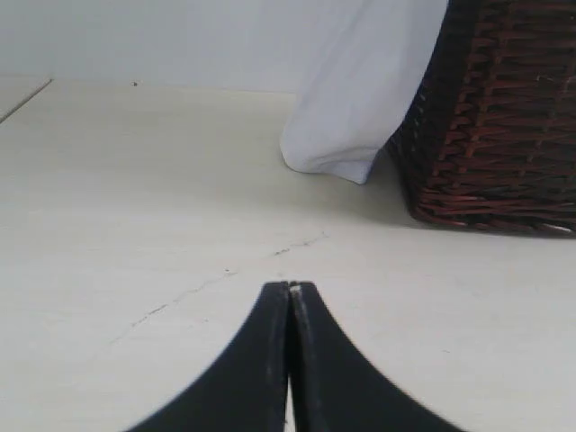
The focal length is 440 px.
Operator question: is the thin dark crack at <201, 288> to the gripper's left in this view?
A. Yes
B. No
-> A
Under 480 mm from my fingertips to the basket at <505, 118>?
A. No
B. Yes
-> B
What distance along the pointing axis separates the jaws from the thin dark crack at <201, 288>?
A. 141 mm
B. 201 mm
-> B
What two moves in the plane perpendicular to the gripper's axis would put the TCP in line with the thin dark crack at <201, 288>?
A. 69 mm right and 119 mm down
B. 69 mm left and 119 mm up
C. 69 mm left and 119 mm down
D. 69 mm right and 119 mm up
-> C
